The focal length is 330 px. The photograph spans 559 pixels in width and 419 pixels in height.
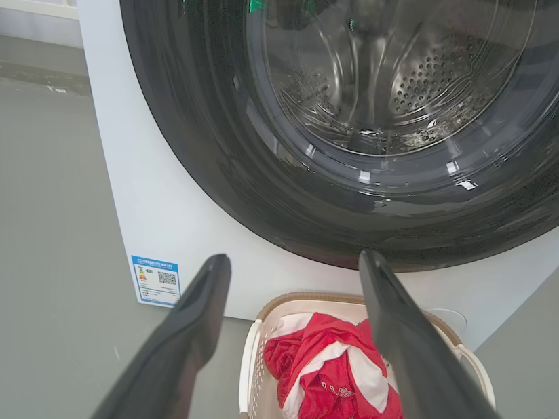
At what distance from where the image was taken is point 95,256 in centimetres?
65.8

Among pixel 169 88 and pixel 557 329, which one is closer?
pixel 169 88

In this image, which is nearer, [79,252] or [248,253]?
[248,253]

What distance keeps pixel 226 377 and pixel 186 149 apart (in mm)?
364

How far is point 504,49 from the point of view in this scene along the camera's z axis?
0.937 ft

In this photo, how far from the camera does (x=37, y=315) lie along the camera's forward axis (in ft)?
1.821

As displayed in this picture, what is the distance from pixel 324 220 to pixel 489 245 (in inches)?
7.42

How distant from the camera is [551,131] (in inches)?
11.52

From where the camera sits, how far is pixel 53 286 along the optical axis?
600 millimetres

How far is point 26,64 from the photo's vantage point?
1.043m

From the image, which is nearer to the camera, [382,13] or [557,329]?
[382,13]

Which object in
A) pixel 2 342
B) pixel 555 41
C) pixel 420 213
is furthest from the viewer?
pixel 2 342

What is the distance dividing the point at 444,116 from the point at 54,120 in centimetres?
105.0

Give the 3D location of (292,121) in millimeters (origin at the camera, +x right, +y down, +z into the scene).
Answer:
(12, -93, 354)

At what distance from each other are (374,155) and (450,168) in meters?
0.086

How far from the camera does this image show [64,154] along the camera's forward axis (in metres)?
0.879

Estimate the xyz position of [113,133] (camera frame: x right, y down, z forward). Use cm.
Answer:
(-18.4, -8.5, 38.0)

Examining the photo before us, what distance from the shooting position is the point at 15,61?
3.440 feet

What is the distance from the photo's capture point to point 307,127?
36.1cm

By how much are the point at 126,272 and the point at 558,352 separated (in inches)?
32.90

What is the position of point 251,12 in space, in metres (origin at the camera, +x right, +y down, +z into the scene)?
(-0.025, -0.170, 0.286)

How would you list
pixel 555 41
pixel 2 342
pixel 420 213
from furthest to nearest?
pixel 2 342 → pixel 420 213 → pixel 555 41

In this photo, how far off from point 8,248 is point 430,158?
745 millimetres
